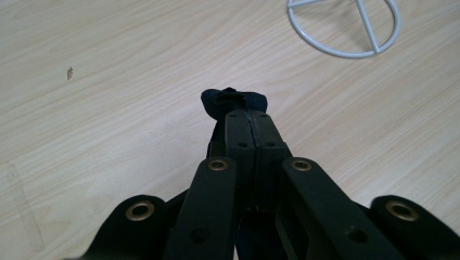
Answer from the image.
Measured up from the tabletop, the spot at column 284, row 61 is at 0.0 centimetres.
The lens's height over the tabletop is 21.8 centimetres.
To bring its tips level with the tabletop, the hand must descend 11.4 centimetres.
